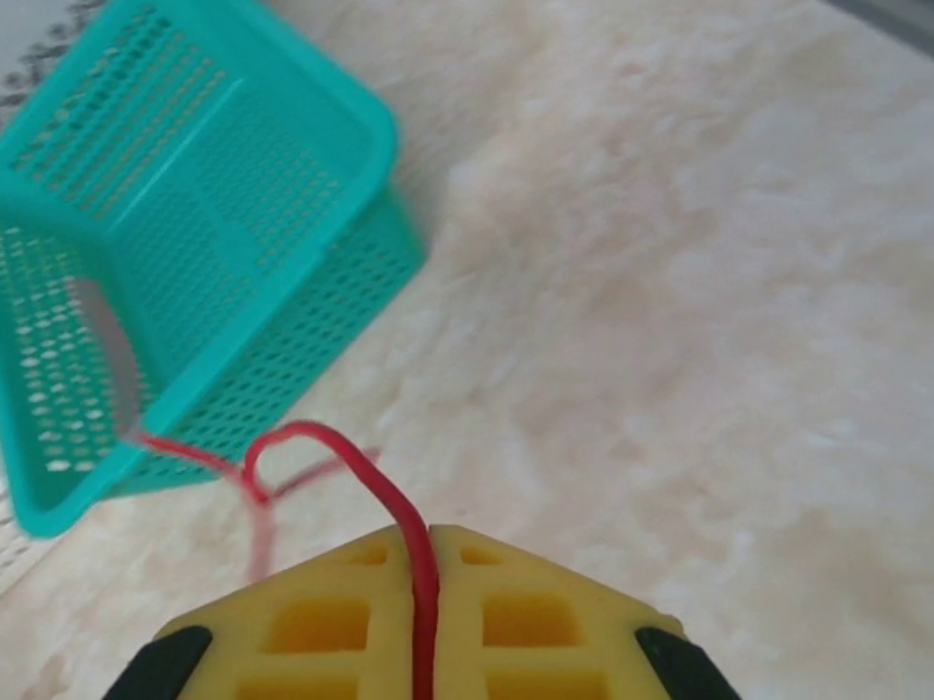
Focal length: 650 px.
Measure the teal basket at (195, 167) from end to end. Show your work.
Physical size ≈ 25.8 cm
Endpoints: (0, 436), (329, 60)
Apparent size = √((329 - 0)² + (436 - 60)²) = 500 px
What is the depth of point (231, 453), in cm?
36.7
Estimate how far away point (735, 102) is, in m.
0.313
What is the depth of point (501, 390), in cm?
32.0
